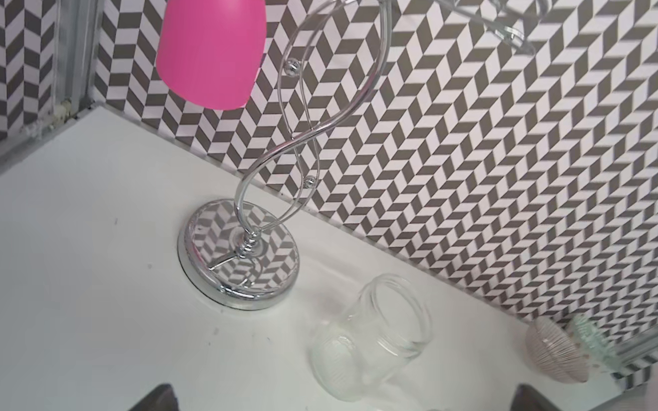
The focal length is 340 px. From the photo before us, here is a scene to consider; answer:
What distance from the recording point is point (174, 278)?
36.2 centimetres

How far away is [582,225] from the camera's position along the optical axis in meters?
0.57

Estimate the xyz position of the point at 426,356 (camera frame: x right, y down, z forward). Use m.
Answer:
(0.143, 0.209, 0.500)

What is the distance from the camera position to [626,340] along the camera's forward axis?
2.391 feet

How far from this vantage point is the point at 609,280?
63.9 centimetres

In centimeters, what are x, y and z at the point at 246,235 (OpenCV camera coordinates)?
(-10.5, 3.7, 42.8)

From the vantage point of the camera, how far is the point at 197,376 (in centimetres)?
31.1

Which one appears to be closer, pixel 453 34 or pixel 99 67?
pixel 453 34

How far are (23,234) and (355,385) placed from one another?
358 millimetres

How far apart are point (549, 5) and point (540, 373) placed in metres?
0.58

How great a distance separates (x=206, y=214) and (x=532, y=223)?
52.4cm

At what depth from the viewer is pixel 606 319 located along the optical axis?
69.8cm

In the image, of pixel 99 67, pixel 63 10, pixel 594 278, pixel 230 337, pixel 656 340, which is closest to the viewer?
pixel 230 337

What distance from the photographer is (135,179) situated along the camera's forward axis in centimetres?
42.2

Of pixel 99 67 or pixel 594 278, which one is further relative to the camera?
pixel 594 278

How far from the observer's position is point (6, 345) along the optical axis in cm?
25.4

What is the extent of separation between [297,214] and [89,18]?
0.37 meters

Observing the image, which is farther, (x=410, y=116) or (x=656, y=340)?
(x=656, y=340)

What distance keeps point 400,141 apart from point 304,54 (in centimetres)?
18.1

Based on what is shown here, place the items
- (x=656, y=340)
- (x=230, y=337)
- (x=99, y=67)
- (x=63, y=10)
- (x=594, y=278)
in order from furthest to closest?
(x=656, y=340) > (x=594, y=278) > (x=99, y=67) > (x=63, y=10) > (x=230, y=337)

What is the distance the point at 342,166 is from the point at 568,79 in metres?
0.32

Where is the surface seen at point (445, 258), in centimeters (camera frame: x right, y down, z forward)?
(21.8, 9.3, 63.6)

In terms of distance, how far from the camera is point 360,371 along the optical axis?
13.91 inches
